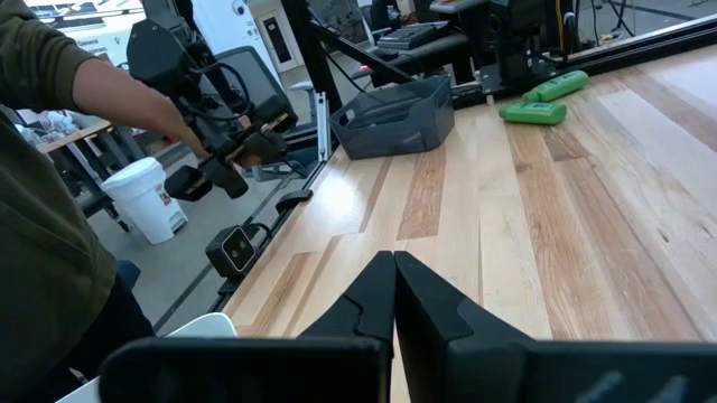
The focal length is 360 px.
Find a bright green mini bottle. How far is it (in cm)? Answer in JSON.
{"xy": [539, 113], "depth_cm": 51.6}
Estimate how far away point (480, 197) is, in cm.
42.2
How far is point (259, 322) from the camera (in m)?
0.36
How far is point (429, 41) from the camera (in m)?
1.17
